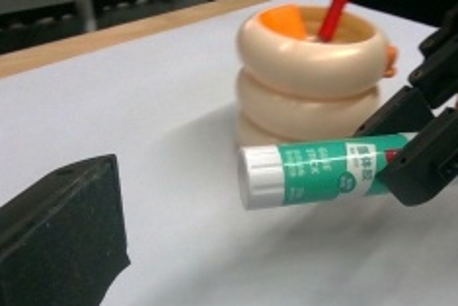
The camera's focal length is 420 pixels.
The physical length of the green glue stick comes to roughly 5.7 cm.
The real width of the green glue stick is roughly 2.3 cm.
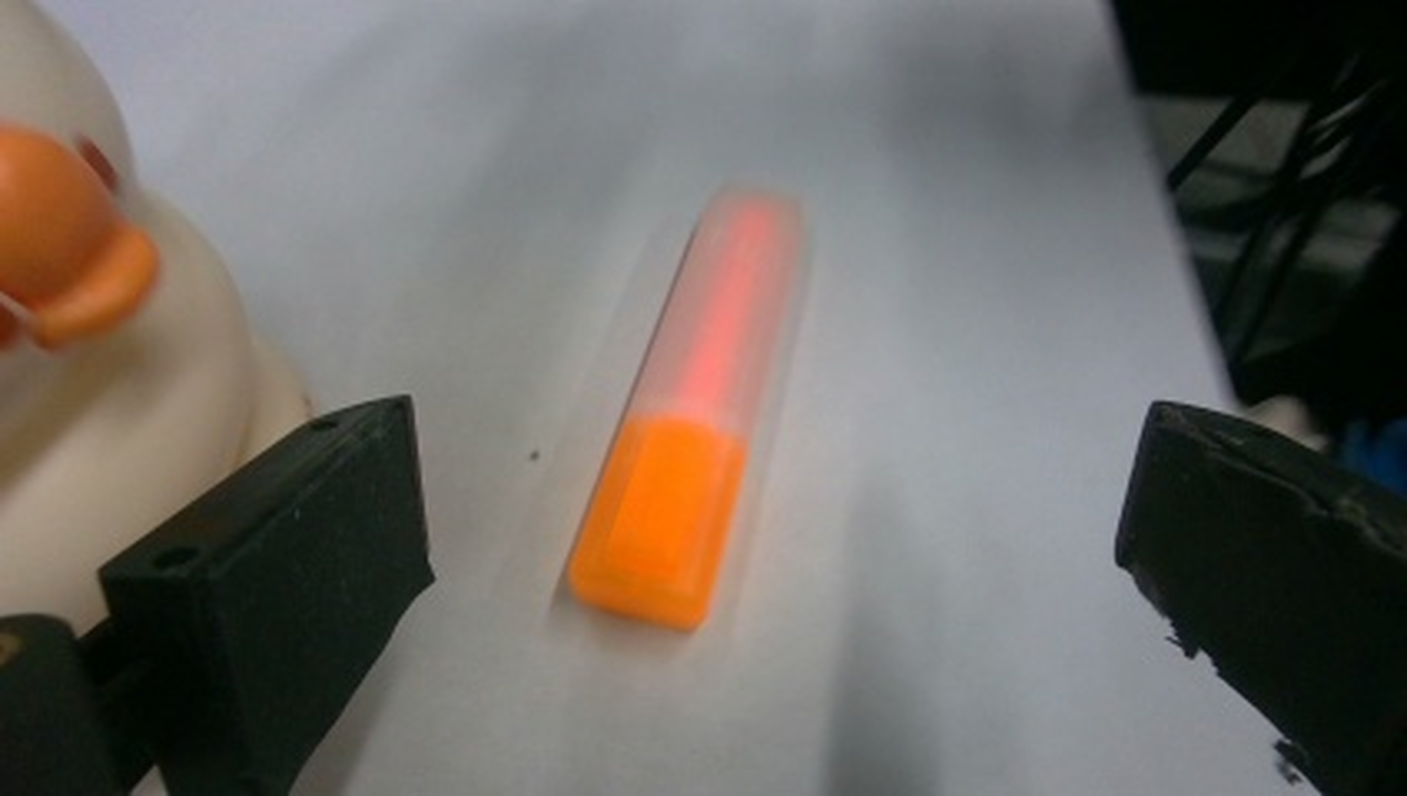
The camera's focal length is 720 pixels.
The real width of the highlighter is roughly 2.6 cm.
